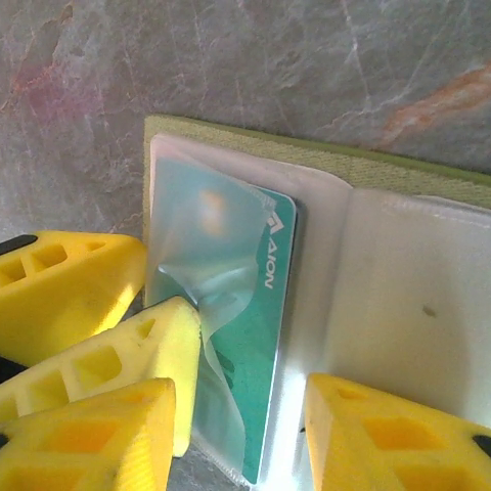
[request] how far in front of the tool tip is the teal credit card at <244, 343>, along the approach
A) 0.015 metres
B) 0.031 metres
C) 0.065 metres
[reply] A)
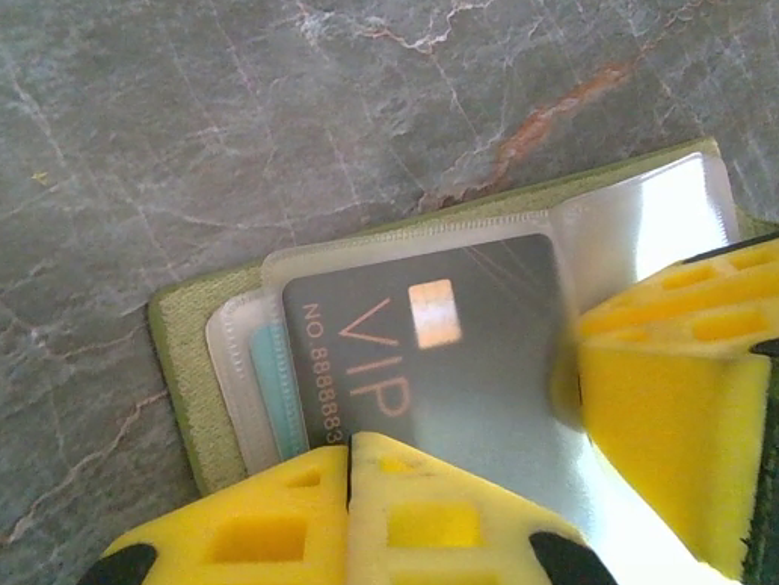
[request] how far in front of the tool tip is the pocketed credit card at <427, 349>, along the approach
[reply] 0.018 metres
